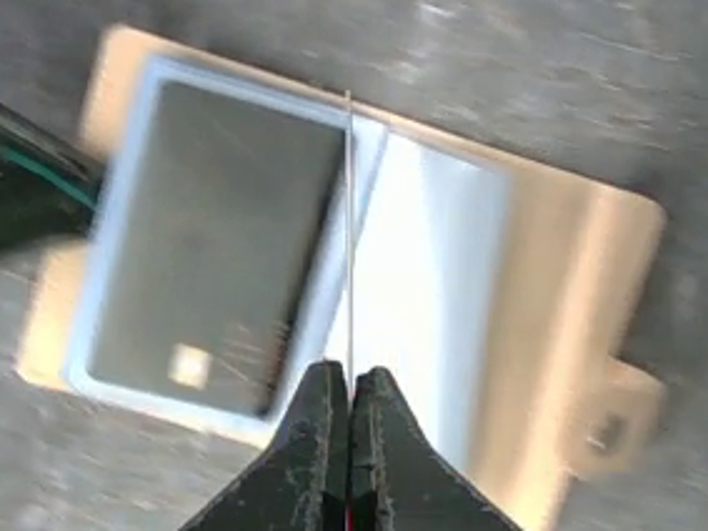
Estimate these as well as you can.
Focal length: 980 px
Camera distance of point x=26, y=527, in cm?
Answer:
~33.1 cm
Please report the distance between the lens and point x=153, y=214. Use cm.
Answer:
~26.5 cm
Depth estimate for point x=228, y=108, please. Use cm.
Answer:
~26.1 cm
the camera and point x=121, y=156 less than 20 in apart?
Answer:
yes
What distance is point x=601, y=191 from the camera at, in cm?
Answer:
~25.0 cm
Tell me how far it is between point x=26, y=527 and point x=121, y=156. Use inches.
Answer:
~5.7 in
